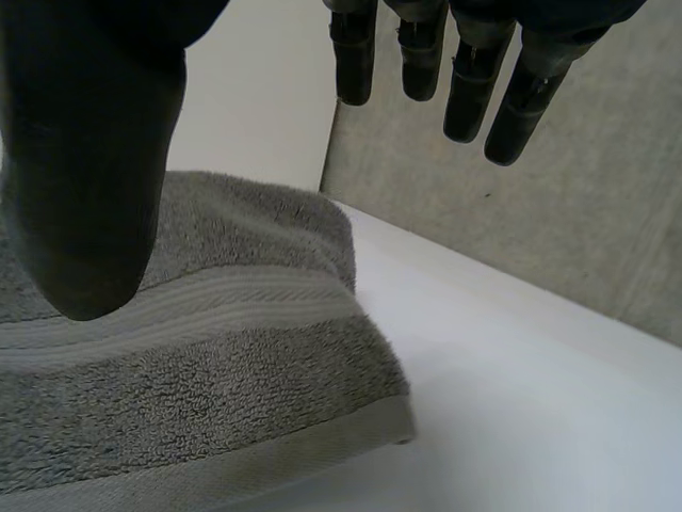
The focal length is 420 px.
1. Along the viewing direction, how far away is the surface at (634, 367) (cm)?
around 40 centimeters
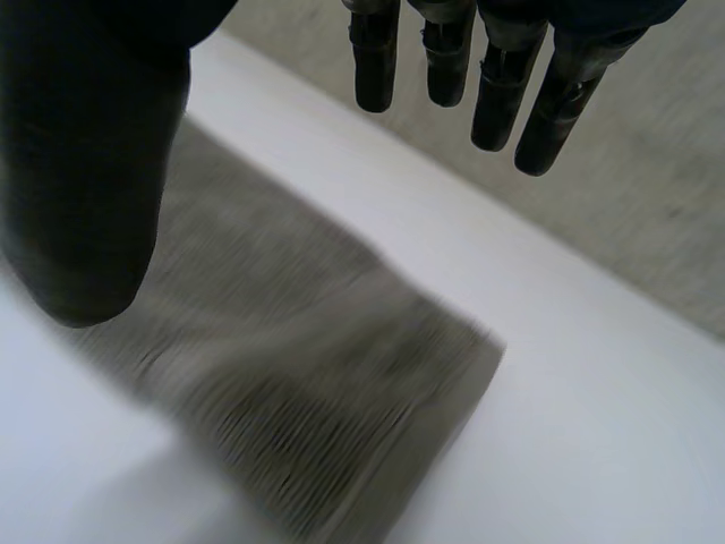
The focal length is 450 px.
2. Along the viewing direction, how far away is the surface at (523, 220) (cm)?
around 64 centimeters
